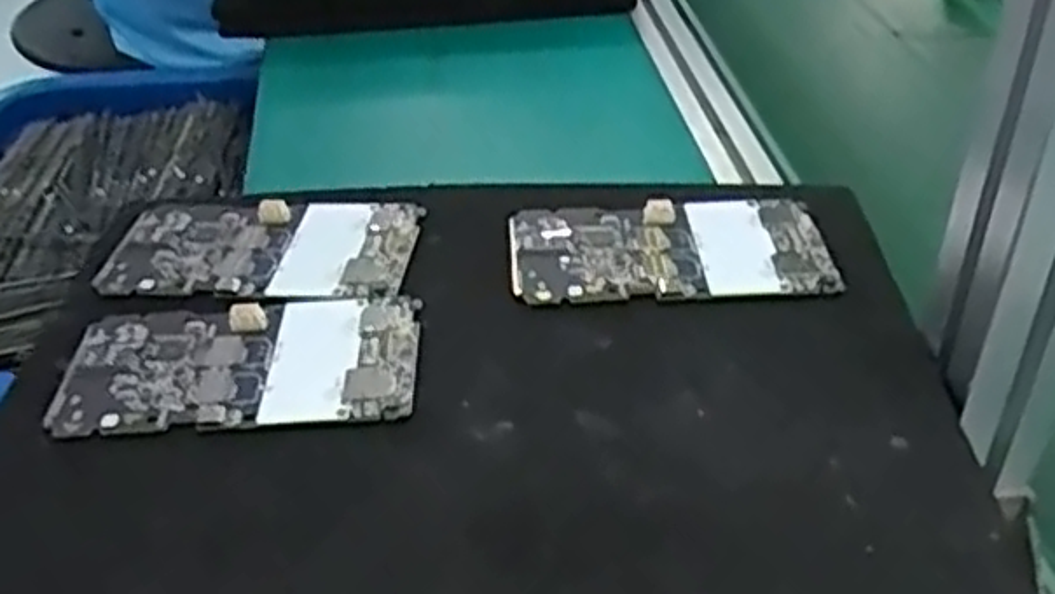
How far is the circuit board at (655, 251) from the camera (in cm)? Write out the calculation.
Opposite edges: (510, 257), (827, 246)
True size ~ 13.2 cm
Size in pixels = sqrt((827 - 510)**2 + (257 - 246)**2) = 317 px
Focal length ~ 1050 px
Depth = focal length * true size / size in pixels = 1050 * 13.2 / 317 = 43.7 cm
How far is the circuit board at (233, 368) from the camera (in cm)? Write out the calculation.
Opposite edges: (63, 377), (418, 356)
True size ~ 13.2 cm
Size in pixels = sqrt((418 - 63)**2 + (377 - 356)**2) = 356 px
Depth = focal length * true size / size in pixels = 1050 * 13.2 / 356 = 38.9 cm
